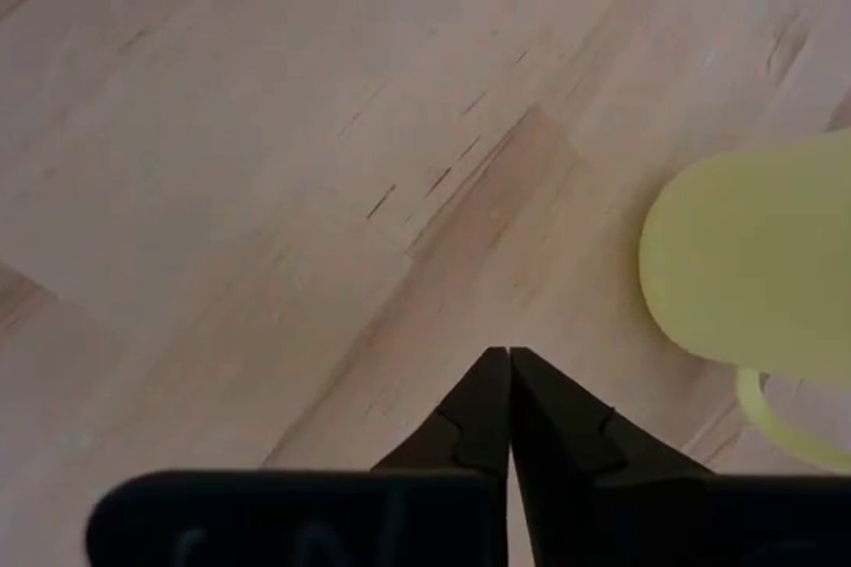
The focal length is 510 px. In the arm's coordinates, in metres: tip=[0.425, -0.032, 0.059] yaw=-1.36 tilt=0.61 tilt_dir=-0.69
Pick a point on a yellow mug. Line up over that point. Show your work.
Yellow mug: at (804, 251)
Where the gripper would land: (404, 350)
Offset right in the image ≈ 0.092 m
Offset up in the image ≈ 0.030 m
Image right, in the arm's axes = (cos(yaw), sin(yaw)) = (cos(-1.36), sin(-1.36)) = (0.209, -0.978)
Image up, in the arm's axes = (-sin(yaw), cos(yaw)) = (0.978, 0.209)
Move = offset right × image right + offset up × image up = 0.092 × (0.209, -0.978) + 0.030 × (0.978, 0.209) = (0.049, -0.084) m
Goal = tip + move = (0.425, -0.032) + (0.049, -0.084) = (0.474, -0.116) m
Length of the move = √(0.049² + (-0.084)²) = 0.097 m
Lined up before the move (within 0.02 m)? 0.097 ≥ 0.02, so no
